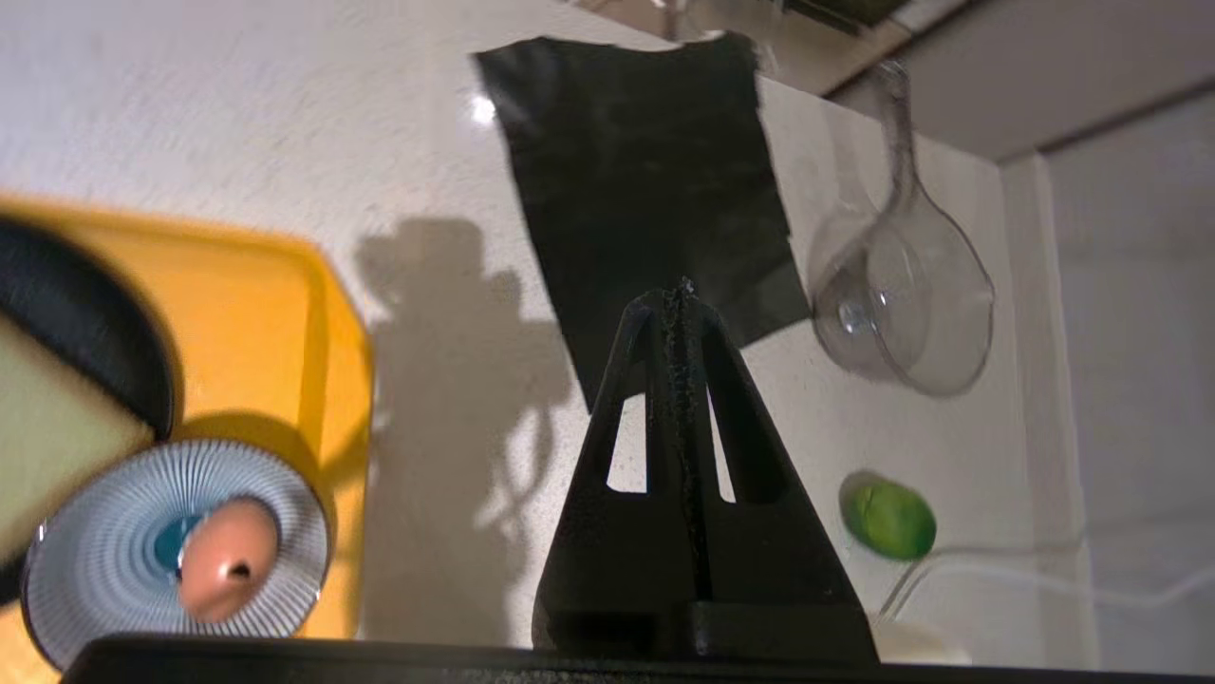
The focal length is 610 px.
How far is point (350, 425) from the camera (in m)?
0.357
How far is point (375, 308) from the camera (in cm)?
37.9
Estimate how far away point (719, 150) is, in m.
0.523
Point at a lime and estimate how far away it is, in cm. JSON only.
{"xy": [888, 520], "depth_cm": 50.2}
